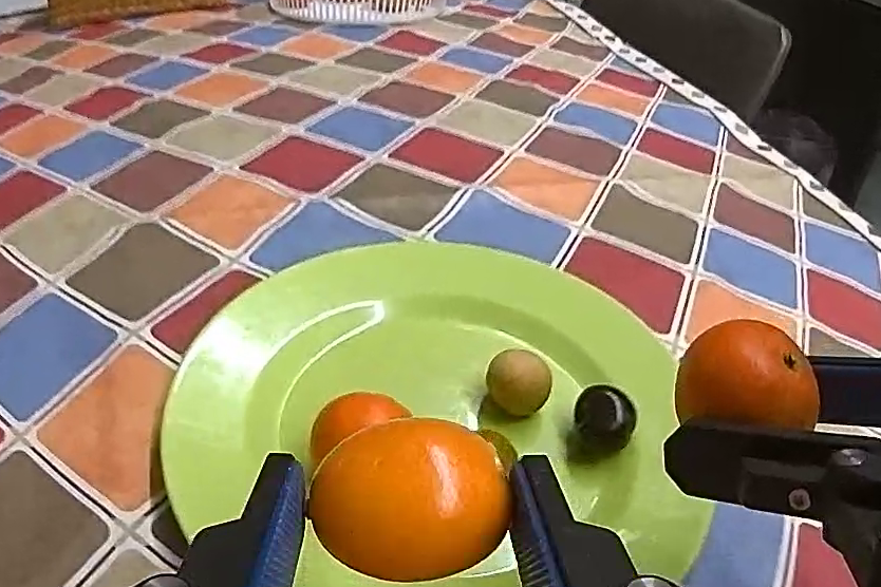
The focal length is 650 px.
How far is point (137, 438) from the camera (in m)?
0.25
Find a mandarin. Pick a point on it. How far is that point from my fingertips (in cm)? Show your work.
Where the fingertips would meet: at (404, 476), depth: about 13.1 cm
Mandarin: at (408, 502), depth: about 10.4 cm
Forward = object depth - fingertip depth = 10.4 - 13.1 = -2.7 cm
Right of the fingertips: about 0.1 cm
Down from the fingertips: about -0.3 cm
Straight-line distance = sqrt(forward^2 + right^2 + down^2) = sqrt((-2.7)^2 + 0.1^2 + (-0.3)^2) = 2.7 cm
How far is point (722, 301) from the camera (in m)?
0.35
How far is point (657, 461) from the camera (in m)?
0.24
